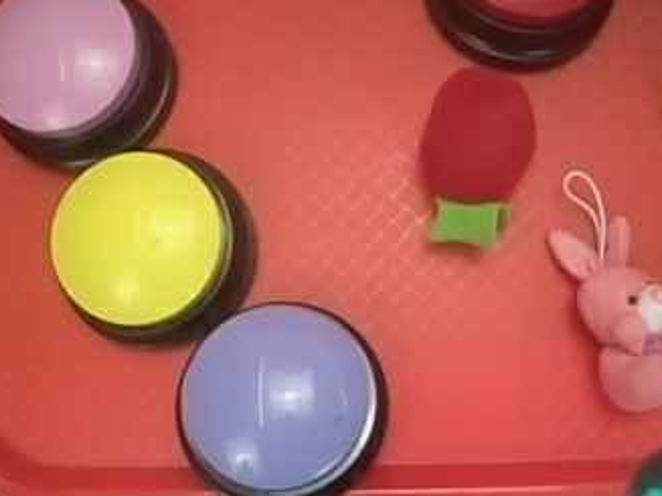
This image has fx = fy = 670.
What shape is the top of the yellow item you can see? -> The top of the yellow item is round and domed.
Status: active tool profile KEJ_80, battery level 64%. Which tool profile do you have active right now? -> My active tool profile is KEJ_80.
From this vantage point, how far off is the pink button at pixel (x=67, y=53)? Measure in inches. -> 11.5
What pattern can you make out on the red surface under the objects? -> The red surface has a fine crisscross, woven-looking texture.
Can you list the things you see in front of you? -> I see four round push buttons in pink, yellow, bluish purple and red, a soft red toy with a green end, a pink plush bunny with a white loop, and part of a dark green object, all on a red tray.
Need depth of point (x=458, y=138) from the camera. Measure in inches. -> 11.1
